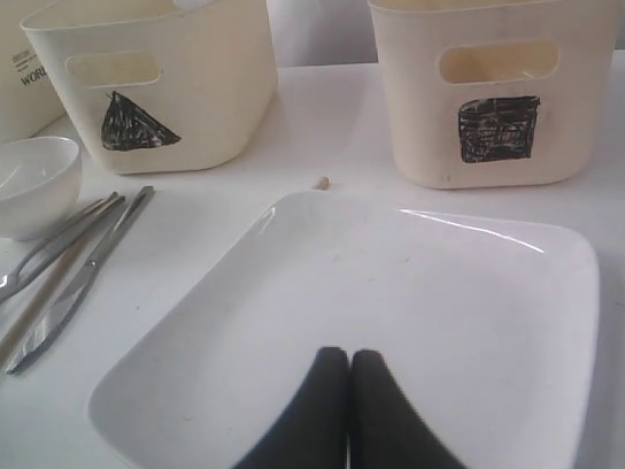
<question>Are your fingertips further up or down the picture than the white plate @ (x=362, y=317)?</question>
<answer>down</answer>
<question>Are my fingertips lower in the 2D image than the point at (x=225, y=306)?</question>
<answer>yes</answer>
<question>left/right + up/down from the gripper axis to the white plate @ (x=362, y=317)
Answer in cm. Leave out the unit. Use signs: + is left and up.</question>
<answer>[-1.1, -9.7]</answer>
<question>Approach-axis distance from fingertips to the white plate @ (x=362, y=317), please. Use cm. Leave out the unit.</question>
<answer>20.5</answer>
